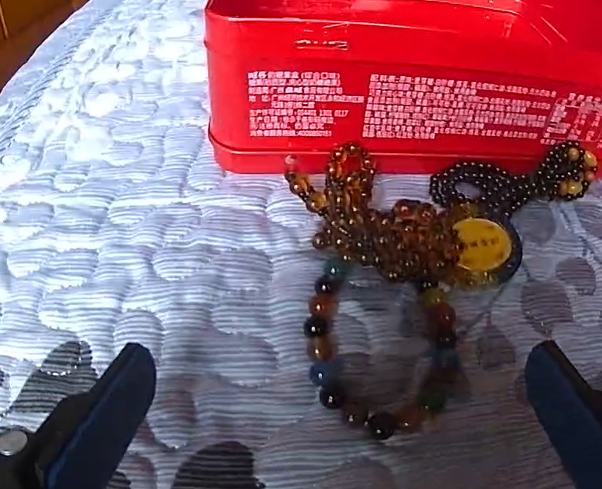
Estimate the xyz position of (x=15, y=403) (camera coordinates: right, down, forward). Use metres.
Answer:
(-0.092, 0.051, 0.118)

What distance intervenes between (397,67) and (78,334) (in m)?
0.143

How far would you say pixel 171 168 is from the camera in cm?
19.2

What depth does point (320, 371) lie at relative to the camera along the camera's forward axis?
0.130 metres

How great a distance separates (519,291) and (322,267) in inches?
2.88

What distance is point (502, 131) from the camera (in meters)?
0.174

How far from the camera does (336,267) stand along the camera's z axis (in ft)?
0.505

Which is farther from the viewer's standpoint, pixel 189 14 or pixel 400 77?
pixel 189 14

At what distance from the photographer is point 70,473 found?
0.066 m

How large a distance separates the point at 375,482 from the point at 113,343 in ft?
0.295

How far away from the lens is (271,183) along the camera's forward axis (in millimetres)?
186

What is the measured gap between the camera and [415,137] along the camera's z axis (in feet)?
0.576

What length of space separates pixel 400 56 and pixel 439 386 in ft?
0.362

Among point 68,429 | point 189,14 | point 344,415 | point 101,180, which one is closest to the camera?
point 68,429

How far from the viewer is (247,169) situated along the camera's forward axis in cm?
18.7

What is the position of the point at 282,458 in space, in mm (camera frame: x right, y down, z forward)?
(-6, 59, 116)

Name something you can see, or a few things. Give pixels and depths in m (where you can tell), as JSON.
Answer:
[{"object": "dark bead strand", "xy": [518, 182]}, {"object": "open red tin", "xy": [444, 93], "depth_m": 0.159}, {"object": "multicoloured bead bracelet", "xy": [321, 331]}, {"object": "yellow pendant", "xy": [481, 245], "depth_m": 0.156}, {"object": "amber bead necklace", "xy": [362, 212]}]

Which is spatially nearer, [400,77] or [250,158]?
[400,77]
